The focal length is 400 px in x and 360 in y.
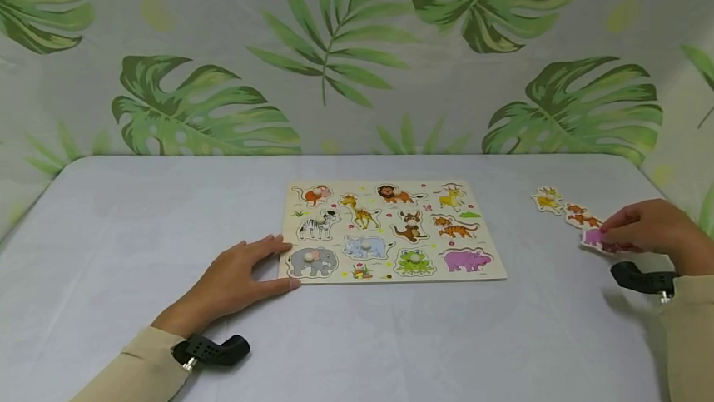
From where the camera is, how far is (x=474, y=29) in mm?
589

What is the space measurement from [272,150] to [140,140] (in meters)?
0.225

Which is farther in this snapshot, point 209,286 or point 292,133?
point 292,133

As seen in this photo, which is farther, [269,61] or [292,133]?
[292,133]

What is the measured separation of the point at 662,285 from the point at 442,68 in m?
0.423

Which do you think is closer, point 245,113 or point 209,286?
point 209,286

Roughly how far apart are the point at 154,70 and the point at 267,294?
0.411 m

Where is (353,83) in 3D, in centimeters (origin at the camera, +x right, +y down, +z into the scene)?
(-0.6, -19.5, 62.2)

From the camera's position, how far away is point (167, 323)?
39.2cm

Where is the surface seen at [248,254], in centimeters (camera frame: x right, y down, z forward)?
(-13.3, 7.2, 48.5)

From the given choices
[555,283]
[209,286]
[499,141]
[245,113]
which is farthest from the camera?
[499,141]

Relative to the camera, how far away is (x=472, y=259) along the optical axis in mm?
543

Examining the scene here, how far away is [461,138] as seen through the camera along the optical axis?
2.369ft

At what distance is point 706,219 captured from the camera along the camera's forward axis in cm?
59.5

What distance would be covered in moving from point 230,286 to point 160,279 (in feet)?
0.429

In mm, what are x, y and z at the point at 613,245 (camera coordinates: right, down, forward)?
(348, 68, 551)

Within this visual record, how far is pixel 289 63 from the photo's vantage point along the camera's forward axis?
0.599m

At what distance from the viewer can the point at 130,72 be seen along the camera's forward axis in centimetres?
61.3

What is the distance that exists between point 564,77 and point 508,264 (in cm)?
33.6

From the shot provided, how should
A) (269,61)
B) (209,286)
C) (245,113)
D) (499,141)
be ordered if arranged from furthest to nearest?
(499,141), (245,113), (269,61), (209,286)

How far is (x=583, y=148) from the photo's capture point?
2.464 ft

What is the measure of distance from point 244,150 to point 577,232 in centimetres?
55.9

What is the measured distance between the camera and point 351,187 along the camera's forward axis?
2.149 feet
